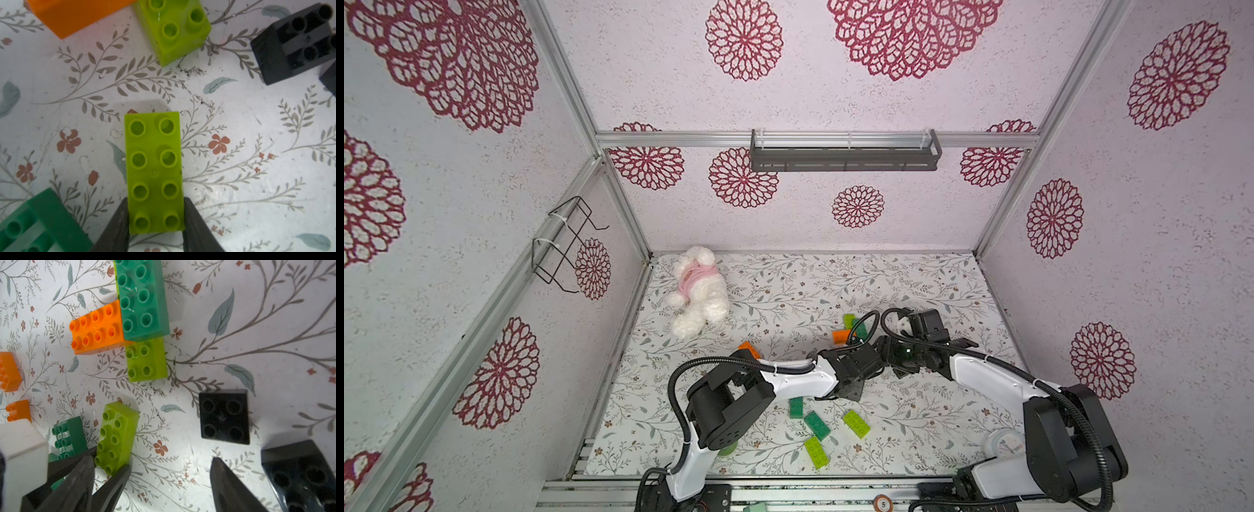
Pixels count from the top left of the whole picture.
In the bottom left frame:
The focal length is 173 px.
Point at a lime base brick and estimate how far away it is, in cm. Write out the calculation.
Pixel: (146, 360)
Edges: (127, 362), (165, 357)
Apparent span = √((165 - 127)² + (362 - 357)²) = 38 px
Real span ≈ 3.6 cm
Depth = focal length × real span / apparent span = 173 × 3.6 / 38 = 16.4 cm
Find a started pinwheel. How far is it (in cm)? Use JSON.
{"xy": [137, 325], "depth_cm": 13.0}
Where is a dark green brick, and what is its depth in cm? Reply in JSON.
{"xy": [139, 290], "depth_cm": 12.7}
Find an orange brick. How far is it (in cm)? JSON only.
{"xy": [96, 330], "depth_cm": 15.3}
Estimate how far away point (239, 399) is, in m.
0.113
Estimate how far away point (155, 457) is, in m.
0.173
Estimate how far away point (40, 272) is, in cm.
26.8
